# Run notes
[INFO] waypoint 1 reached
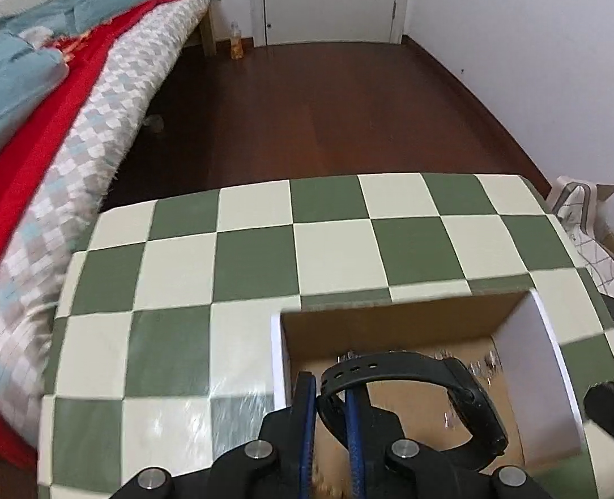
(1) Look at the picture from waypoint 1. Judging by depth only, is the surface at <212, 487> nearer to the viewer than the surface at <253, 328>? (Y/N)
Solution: Y
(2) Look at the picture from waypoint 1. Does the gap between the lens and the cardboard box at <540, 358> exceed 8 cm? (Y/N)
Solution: Y
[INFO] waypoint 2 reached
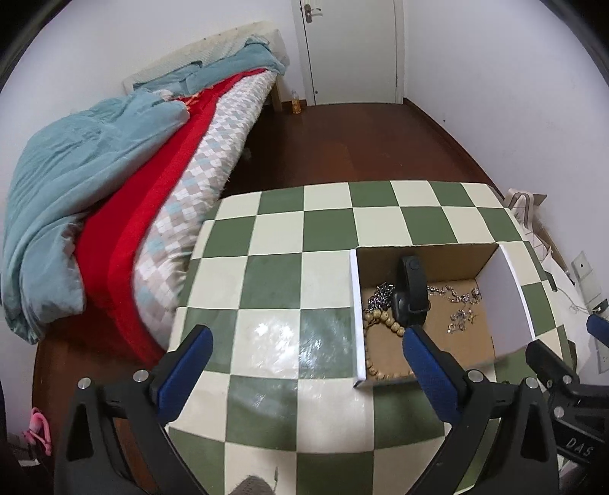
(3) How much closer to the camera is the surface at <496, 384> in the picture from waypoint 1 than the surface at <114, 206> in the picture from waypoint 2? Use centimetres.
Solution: 13.6 cm
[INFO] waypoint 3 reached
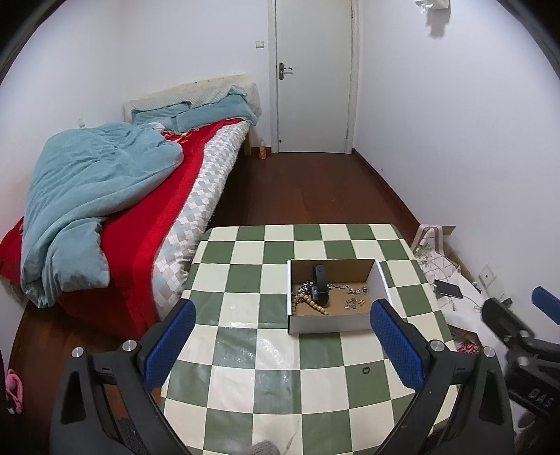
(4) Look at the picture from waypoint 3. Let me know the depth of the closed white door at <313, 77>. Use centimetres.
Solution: 170.7 cm
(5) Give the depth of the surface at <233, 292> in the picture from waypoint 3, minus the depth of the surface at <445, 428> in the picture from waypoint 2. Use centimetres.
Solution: 26.7 cm
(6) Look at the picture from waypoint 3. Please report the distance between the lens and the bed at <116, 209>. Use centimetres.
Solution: 52.0 cm
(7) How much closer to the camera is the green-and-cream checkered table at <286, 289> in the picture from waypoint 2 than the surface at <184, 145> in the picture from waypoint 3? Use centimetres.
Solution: 88.6 cm
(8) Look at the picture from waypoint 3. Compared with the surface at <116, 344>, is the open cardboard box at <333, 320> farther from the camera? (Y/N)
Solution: N
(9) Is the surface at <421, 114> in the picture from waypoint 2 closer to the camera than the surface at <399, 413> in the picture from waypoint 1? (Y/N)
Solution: N
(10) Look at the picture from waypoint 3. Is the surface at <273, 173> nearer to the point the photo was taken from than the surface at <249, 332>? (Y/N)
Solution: N
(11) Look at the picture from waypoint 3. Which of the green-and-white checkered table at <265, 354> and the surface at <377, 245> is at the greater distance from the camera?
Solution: the surface at <377, 245>
